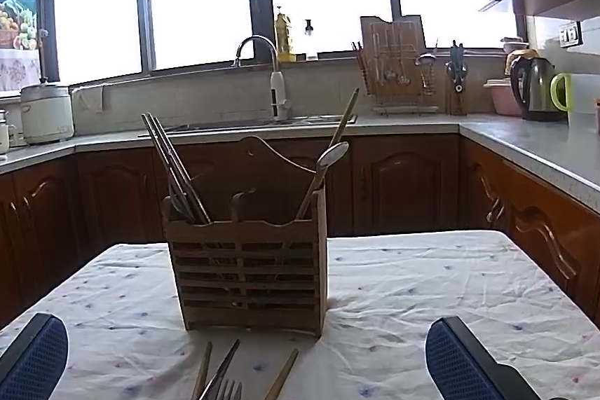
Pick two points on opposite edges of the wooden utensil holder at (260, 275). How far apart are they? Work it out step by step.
Physical span ≈ 14.7 cm
Opposite edges: (174, 270), (326, 263)
Apparent span = √((326 - 174)² + (270 - 263)²) = 152 px
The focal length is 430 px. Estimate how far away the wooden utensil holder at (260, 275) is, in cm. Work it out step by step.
Distance = focal length × physical span / apparent span = 430 × 14.7 / 152 = 41.6 cm
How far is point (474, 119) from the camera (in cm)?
132.8
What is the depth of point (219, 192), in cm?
44.9
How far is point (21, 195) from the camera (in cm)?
135.0
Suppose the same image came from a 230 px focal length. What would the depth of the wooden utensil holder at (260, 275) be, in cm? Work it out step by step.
Distance = focal length × physical span / apparent span = 230 × 14.7 / 152 = 22.2 cm
